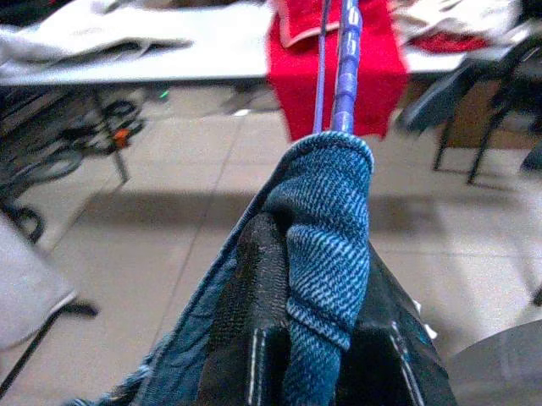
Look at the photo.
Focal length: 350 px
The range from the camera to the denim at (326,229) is 6.2cm.
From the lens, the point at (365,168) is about 7.2cm away.
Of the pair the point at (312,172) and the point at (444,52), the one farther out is the point at (444,52).
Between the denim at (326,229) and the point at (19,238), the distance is 99.8cm.
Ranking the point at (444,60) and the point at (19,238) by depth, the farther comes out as the point at (19,238).
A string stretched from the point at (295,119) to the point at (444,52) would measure 29.1cm.
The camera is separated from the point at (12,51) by 67.5cm.
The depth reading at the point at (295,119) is 64.2cm.
